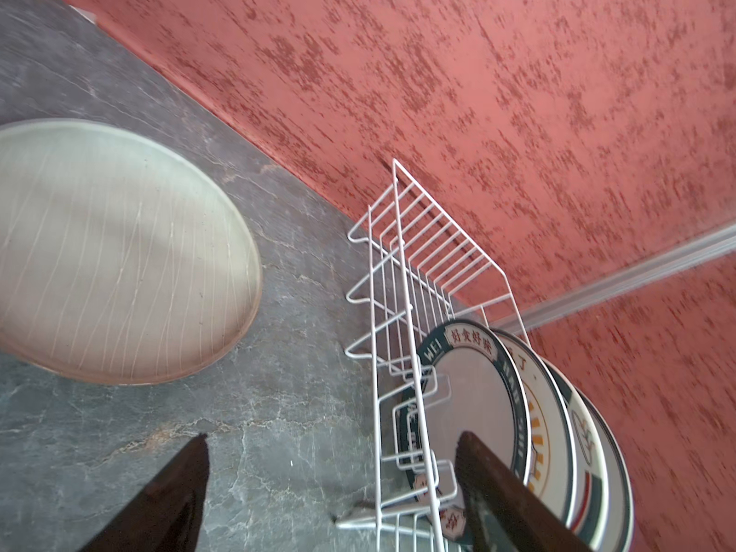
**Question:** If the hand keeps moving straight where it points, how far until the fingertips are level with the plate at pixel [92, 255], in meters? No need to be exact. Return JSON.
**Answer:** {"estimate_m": 0.14}

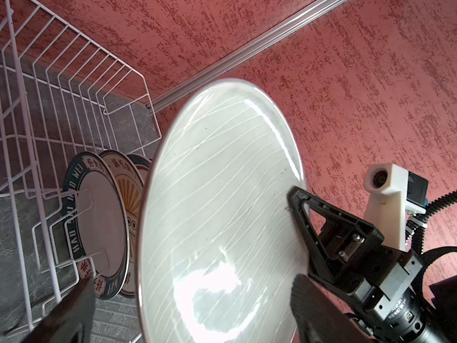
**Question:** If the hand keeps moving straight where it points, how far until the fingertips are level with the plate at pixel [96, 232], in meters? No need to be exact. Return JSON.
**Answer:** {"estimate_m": 0.20}

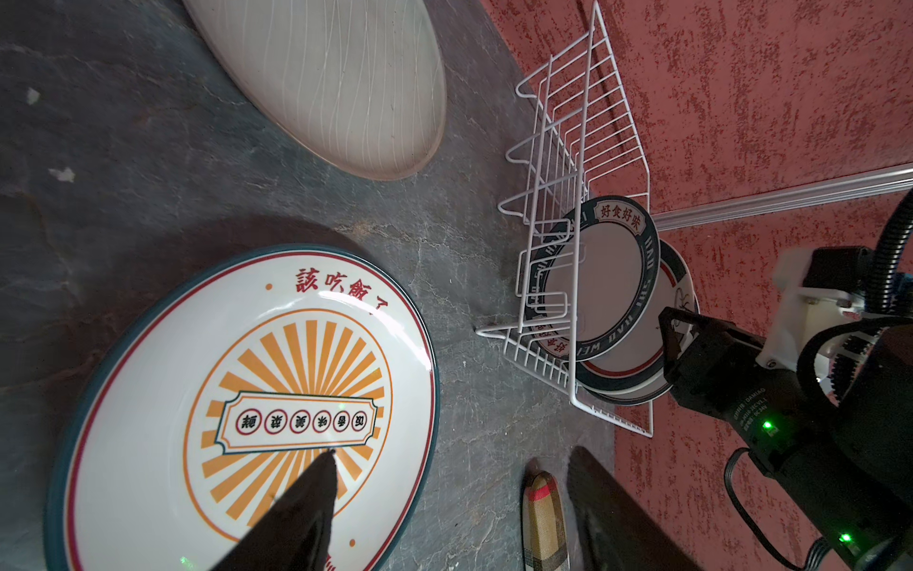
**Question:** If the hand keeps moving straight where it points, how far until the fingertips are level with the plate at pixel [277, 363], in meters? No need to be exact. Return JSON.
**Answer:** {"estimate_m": 0.08}

